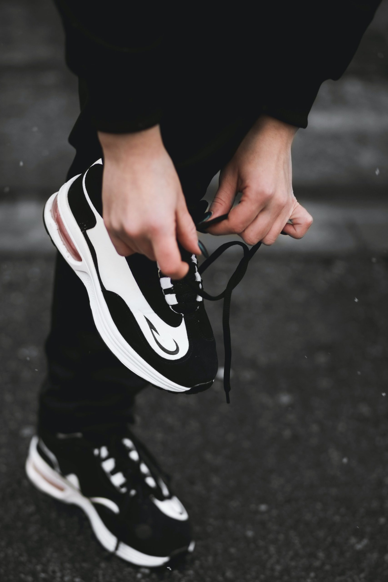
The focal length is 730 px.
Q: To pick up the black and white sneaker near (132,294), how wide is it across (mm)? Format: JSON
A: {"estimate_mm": 122}
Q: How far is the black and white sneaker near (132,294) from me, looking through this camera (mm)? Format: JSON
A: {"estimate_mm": 776}
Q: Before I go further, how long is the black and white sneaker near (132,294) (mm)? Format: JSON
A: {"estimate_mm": 259}
